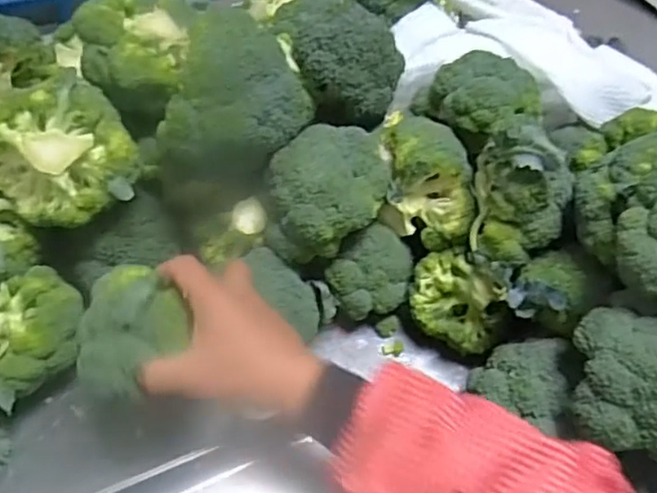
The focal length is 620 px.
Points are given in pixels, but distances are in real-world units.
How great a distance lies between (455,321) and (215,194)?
0.889 feet

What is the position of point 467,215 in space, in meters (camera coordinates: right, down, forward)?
(0.133, -0.030, 0.600)

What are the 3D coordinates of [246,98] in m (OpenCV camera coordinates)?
(-0.068, -0.124, 0.521)

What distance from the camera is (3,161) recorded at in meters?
0.538

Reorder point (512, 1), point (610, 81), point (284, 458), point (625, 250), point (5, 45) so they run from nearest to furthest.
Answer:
point (284, 458)
point (625, 250)
point (5, 45)
point (610, 81)
point (512, 1)

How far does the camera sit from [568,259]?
1.851 feet

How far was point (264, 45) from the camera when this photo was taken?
52.8 cm

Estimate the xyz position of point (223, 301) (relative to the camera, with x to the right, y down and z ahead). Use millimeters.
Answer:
(-71, 37, 420)

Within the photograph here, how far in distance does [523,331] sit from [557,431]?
119 millimetres

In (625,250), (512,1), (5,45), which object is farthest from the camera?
(512,1)

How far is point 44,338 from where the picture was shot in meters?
0.533

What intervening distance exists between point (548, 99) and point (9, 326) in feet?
2.009

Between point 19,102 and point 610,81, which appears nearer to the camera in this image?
point 19,102

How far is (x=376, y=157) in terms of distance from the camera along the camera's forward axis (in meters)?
0.580

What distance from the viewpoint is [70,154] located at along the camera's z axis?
1.694 feet

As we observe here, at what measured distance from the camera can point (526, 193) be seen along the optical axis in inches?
21.16

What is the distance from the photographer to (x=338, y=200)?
1.870 feet

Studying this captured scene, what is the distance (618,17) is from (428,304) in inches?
28.97

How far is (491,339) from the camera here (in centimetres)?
62.4

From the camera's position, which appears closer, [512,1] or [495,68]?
[495,68]

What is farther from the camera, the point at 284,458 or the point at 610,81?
the point at 610,81

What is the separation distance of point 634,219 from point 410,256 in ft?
0.735

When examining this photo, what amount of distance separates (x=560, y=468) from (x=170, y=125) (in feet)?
1.291
